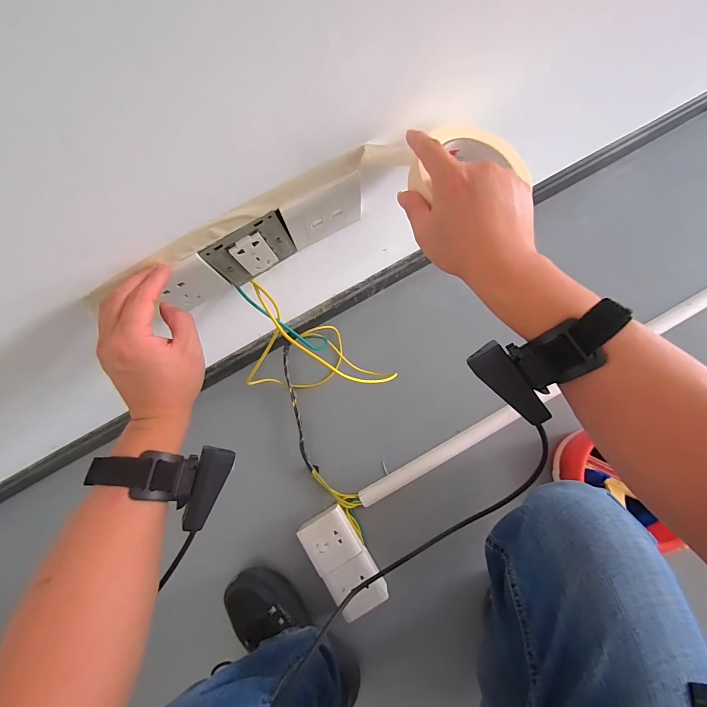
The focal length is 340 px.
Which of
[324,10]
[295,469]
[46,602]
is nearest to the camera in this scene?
[46,602]

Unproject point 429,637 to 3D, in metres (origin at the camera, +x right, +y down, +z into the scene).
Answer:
(0.142, 0.528, 0.625)

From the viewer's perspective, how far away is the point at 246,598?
0.59 meters

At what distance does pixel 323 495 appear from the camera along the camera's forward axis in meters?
0.65

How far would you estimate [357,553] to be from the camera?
59.7cm

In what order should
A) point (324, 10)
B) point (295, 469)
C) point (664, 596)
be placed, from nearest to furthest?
1. point (664, 596)
2. point (295, 469)
3. point (324, 10)

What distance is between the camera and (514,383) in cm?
26.2

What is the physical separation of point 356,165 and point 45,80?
764 millimetres

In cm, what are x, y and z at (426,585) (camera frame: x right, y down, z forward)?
(14.3, 45.3, 65.7)

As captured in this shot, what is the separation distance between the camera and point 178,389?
0.927 ft

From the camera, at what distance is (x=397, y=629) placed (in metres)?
0.64

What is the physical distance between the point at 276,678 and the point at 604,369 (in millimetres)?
439

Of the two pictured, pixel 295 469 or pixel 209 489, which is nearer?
pixel 209 489

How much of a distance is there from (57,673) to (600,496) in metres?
0.44

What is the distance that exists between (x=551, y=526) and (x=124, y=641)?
34.5cm

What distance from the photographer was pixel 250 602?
591 millimetres

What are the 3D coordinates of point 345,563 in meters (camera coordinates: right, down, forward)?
(-0.015, 0.373, 0.596)

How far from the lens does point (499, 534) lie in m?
0.36

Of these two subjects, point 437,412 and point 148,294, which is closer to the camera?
point 148,294

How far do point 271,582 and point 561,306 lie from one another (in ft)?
2.24

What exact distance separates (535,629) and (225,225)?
1.531ft

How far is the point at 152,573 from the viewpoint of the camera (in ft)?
0.83
